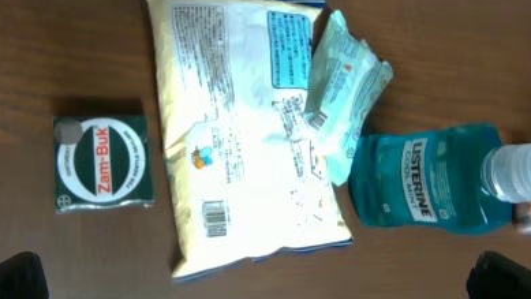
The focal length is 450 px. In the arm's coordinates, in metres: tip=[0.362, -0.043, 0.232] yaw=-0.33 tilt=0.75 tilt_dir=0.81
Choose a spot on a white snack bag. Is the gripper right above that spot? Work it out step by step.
White snack bag: pixel (251, 189)
Where the gripper would land: (129, 233)
Offset right in the image ≈ 0.075 m
Offset up in the image ≈ 0.031 m
Image right, in the arm's axes = (cos(yaw), sin(yaw)) = (cos(-0.33), sin(-0.33)) = (0.946, -0.324)
Image up, in the arm's axes = (-sin(yaw), cos(yaw)) = (0.324, 0.946)
Move = offset right × image right + offset up × image up = 0.075 × (0.946, -0.324) + 0.031 × (0.324, 0.946) = (0.081, 0.005) m
Target = tip + move = (0.362, -0.043) + (0.081, 0.005) = (0.443, -0.038) m
Length of the move = √(0.081² + 0.005²) = 0.081 m
Lined up (within 0.02 m)? 0.081 ≥ 0.02, so no
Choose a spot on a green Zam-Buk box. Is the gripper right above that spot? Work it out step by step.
Green Zam-Buk box: pixel (103, 142)
Where the gripper would land: (129, 233)
Offset right in the image ≈ -0.024 m
Offset up in the image ≈ 0.060 m
Image right, in the arm's axes = (cos(yaw), sin(yaw)) = (cos(-0.33), sin(-0.33)) = (0.946, -0.324)
Image up, in the arm's axes = (-sin(yaw), cos(yaw)) = (0.324, 0.946)
Move = offset right × image right + offset up × image up = -0.024 × (0.946, -0.324) + 0.060 × (0.324, 0.946) = (-0.003, 0.065) m
Target = tip + move = (0.362, -0.043) + (-0.003, 0.065) = (0.359, 0.022) m
Length of the move = √((-0.003)² + 0.065²) = 0.065 m
Lined up (within 0.02 m)? 0.065 ≥ 0.02, so no
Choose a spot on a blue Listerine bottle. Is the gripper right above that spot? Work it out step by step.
Blue Listerine bottle: pixel (442, 178)
Where the gripper would land: (129, 233)
Offset right in the image ≈ 0.185 m
Offset up in the image ≈ 0.038 m
Image right, in the arm's axes = (cos(yaw), sin(yaw)) = (cos(-0.33), sin(-0.33)) = (0.946, -0.324)
Image up, in the arm's axes = (-sin(yaw), cos(yaw)) = (0.324, 0.946)
Move = offset right × image right + offset up × image up = 0.185 × (0.946, -0.324) + 0.038 × (0.324, 0.946) = (0.187, -0.024) m
Target = tip + move = (0.362, -0.043) + (0.187, -0.024) = (0.549, -0.067) m
Length of the move = √(0.187² + (-0.024)²) = 0.189 m
Lined up (within 0.02 m)? 0.189 ≥ 0.02, so no
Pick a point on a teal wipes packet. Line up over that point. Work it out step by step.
Teal wipes packet: pixel (351, 75)
Where the gripper would land: (129, 233)
Offset right in the image ≈ 0.163 m
Offset up in the image ≈ 0.125 m
Image right, in the arm's axes = (cos(yaw), sin(yaw)) = (cos(-0.33), sin(-0.33)) = (0.946, -0.324)
Image up, in the arm's axes = (-sin(yaw), cos(yaw)) = (0.324, 0.946)
Move = offset right × image right + offset up × image up = 0.163 × (0.946, -0.324) + 0.125 × (0.324, 0.946) = (0.195, 0.065) m
Target = tip + move = (0.362, -0.043) + (0.195, 0.065) = (0.557, 0.022) m
Length of the move = √(0.195² + 0.065²) = 0.206 m
Already lined up (within 0.02 m)? 0.206 ≥ 0.02, so no
